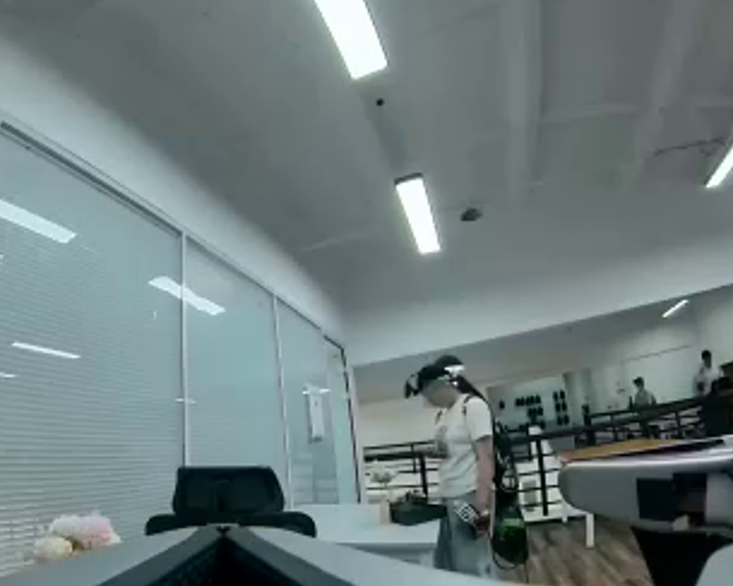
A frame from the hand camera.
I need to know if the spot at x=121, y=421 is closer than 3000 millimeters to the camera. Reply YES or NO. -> YES
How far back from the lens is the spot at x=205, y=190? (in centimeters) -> 231.3 centimeters
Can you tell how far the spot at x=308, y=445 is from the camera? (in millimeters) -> 2973 millimeters
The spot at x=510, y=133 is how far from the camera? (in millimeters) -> 3907 millimeters
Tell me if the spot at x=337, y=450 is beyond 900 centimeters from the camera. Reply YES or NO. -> NO
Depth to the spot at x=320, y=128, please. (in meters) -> 3.107 meters
